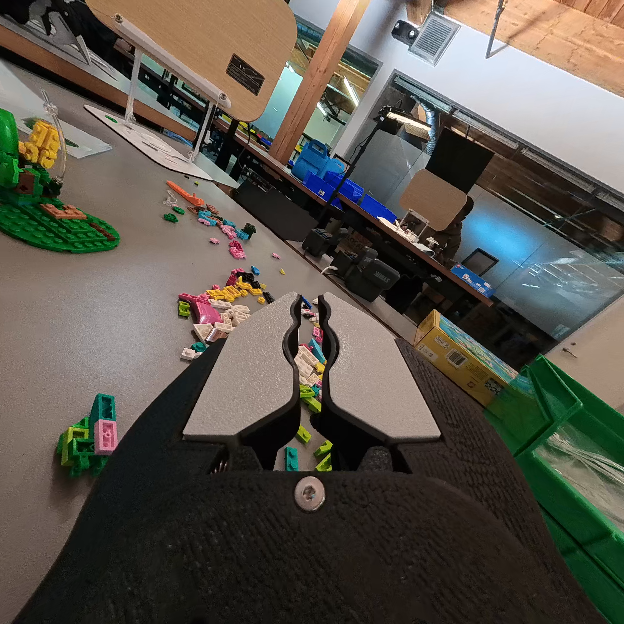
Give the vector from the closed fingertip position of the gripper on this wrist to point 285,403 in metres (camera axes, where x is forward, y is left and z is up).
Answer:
(-0.073, 0.007, -0.033)

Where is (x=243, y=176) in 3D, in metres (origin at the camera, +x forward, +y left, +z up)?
(2.691, 0.707, 1.388)

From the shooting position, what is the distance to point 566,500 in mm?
192

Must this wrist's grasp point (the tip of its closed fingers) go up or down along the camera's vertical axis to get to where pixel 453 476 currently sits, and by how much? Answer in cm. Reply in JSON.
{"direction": "down", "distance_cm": 4.3}

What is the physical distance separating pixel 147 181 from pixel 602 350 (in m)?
4.545

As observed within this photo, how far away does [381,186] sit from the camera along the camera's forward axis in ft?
12.176

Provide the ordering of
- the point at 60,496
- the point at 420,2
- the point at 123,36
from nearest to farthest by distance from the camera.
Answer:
the point at 60,496, the point at 123,36, the point at 420,2

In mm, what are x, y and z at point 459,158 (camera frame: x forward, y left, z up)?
(1373, -771, 804)

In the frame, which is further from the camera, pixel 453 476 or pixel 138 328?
pixel 138 328

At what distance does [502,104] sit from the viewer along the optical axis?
298.9cm

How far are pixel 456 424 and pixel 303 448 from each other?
0.144 meters

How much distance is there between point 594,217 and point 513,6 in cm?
240.0

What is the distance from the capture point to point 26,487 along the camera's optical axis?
0.329ft

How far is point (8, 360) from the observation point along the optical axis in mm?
129

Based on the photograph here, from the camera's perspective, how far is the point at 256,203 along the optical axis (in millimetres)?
714

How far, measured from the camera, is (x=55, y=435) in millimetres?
117

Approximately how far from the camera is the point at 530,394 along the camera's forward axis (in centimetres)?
30.0

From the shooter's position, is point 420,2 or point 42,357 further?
point 420,2

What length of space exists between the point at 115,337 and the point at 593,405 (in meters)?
0.562

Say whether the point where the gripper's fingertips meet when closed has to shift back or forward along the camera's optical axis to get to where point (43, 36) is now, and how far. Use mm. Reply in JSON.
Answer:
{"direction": "forward", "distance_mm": 470}

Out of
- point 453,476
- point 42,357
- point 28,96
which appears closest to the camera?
point 453,476

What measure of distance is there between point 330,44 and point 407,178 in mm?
1738

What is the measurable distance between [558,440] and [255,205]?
74.1 cm

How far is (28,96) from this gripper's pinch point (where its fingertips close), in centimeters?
59.3

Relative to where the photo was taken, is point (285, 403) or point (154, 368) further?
point (154, 368)

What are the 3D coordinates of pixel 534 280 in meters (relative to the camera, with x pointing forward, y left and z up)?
(3.238, -2.755, 0.392)

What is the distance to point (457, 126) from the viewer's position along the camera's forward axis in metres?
3.358
